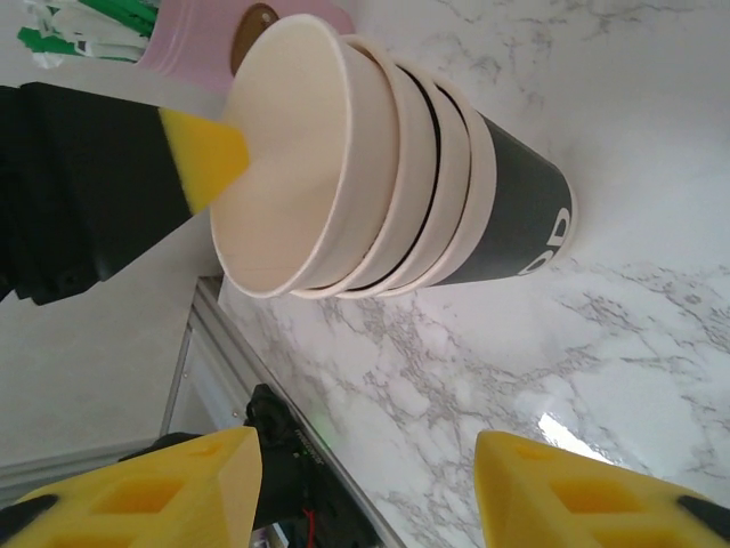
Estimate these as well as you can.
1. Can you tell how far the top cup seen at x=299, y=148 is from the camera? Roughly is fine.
That's 0.16 meters.
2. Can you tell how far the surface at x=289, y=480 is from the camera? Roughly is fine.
That's 0.38 meters.
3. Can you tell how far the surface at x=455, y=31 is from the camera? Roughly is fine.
That's 0.30 meters.
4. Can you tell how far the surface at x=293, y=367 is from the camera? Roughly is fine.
That's 0.43 meters.
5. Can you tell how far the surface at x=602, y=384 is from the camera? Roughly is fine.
That's 0.22 meters.
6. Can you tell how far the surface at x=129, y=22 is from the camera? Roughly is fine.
That's 0.28 meters.
